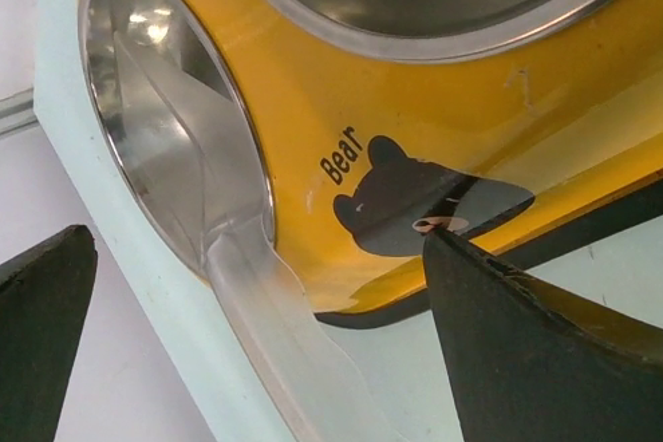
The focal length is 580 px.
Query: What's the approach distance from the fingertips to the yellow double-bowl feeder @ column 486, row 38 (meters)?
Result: 0.029 meters
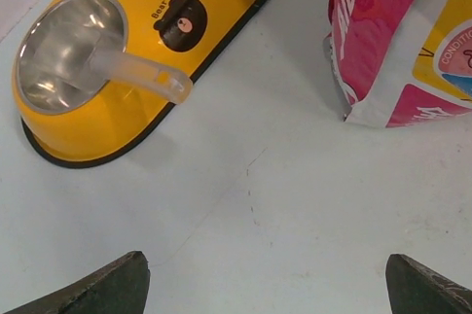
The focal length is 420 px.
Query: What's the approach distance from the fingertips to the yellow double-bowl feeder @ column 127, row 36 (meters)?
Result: 0.305 meters
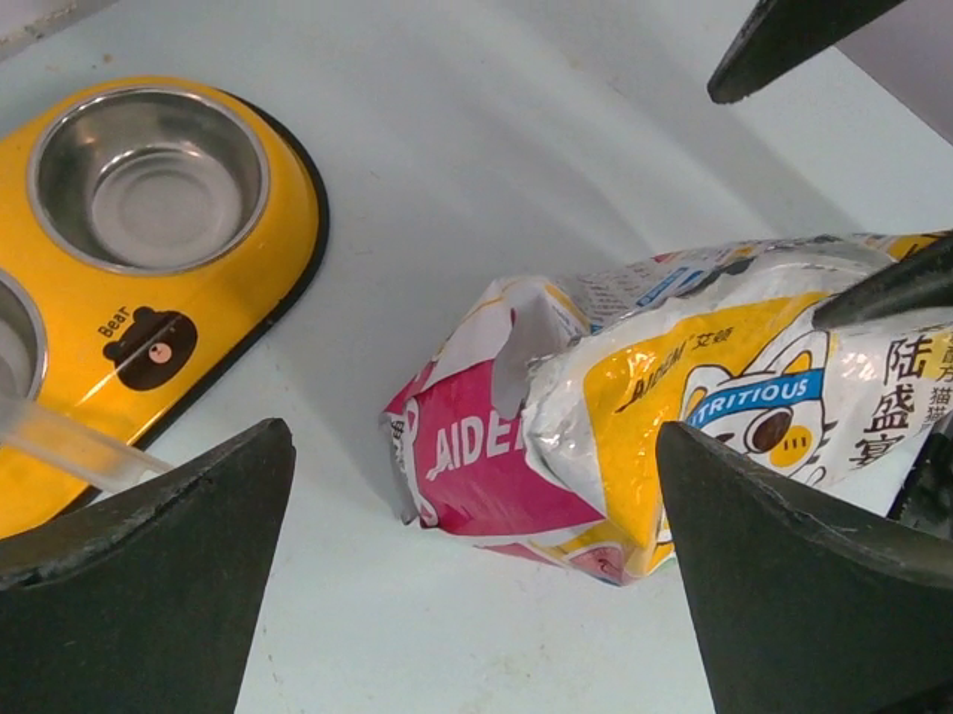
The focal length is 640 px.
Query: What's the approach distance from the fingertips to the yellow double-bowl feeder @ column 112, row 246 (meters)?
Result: 0.241 meters
